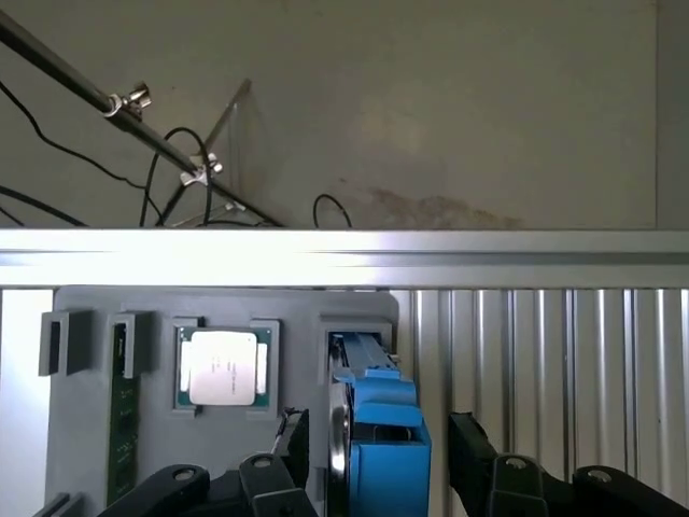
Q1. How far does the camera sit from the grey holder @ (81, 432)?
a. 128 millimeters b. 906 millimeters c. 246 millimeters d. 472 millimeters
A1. c. 246 millimeters

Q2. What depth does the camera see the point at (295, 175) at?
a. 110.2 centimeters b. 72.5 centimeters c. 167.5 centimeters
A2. a. 110.2 centimeters

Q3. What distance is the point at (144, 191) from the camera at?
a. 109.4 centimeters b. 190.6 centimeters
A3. a. 109.4 centimeters

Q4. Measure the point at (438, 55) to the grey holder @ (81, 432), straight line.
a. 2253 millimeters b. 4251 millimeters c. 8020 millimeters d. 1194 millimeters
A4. d. 1194 millimeters

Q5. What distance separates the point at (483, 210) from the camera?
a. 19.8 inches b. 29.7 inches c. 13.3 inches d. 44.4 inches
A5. d. 44.4 inches

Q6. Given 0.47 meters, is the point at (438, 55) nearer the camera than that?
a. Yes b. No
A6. b. No

